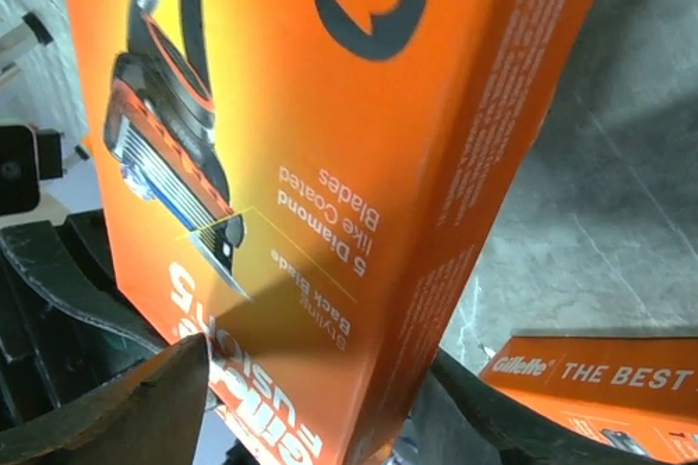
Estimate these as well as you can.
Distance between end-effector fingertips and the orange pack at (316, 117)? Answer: About 0.084m
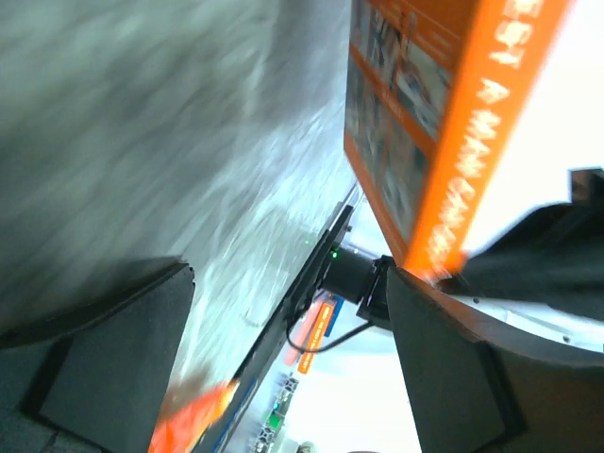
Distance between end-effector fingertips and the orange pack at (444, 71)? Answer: About 0.090m
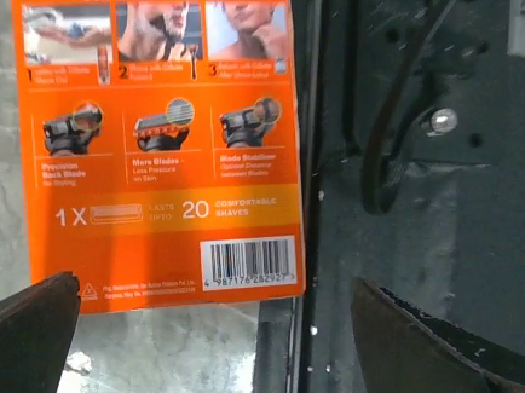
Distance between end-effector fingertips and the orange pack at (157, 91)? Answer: About 0.072m
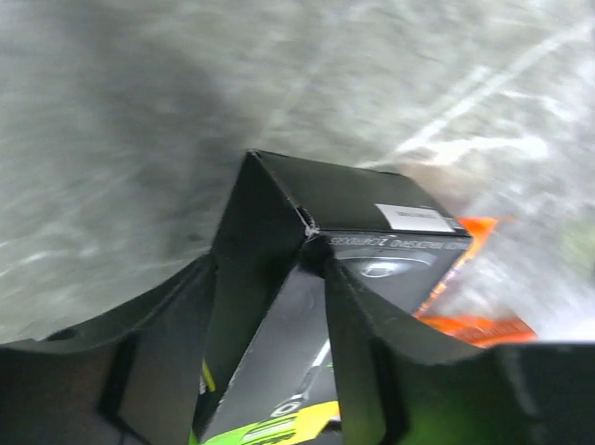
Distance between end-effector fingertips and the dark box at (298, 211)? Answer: About 0.029m
